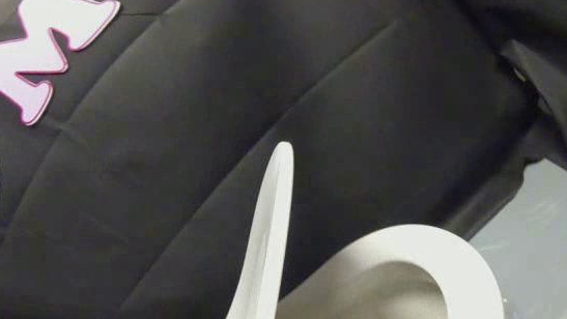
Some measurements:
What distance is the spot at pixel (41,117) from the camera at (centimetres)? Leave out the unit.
69.6
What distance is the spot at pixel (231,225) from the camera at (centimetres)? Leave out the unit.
81.2
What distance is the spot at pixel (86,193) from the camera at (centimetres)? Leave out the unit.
73.1
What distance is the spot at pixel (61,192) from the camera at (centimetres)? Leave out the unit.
71.6
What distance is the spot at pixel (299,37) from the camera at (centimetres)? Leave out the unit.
78.8
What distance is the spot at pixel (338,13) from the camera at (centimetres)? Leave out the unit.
79.4
